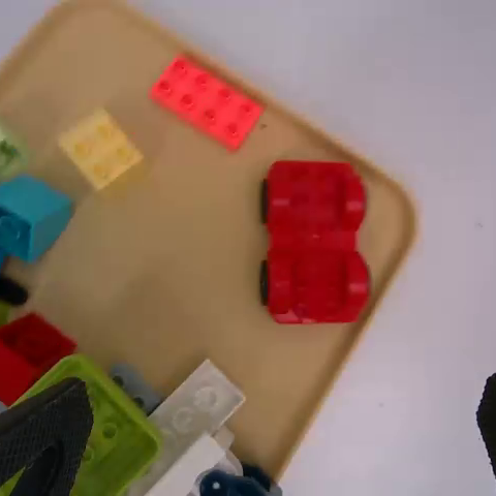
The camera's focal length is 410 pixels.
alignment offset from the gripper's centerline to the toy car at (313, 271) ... right: 1.6 cm, down: 3.9 cm
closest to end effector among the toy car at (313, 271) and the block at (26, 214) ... the toy car
